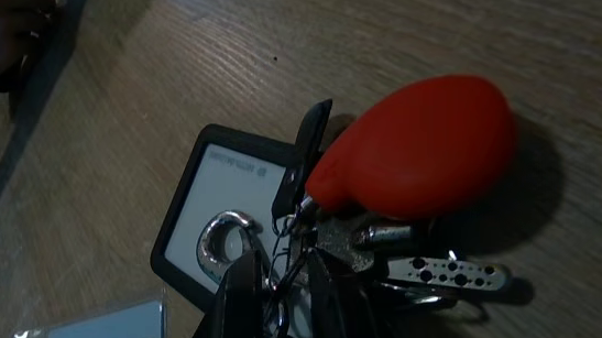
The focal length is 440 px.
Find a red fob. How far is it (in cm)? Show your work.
Pixel: (416, 150)
Endpoints: (317, 204), (509, 107)
Size in the image = sqrt((509 - 317)**2 + (204 - 107)**2) = 215 px
Actual size ~ 4.8 cm
Distance from the camera = focal length * actual size / size in the image = 440 * 4.8 / 215 = 9.8 cm
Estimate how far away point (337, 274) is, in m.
0.090
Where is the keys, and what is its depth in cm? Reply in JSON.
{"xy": [383, 251], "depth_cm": 10.7}
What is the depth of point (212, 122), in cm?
19.3
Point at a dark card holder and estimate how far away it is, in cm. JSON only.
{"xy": [218, 205], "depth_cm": 16.5}
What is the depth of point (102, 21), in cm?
30.4
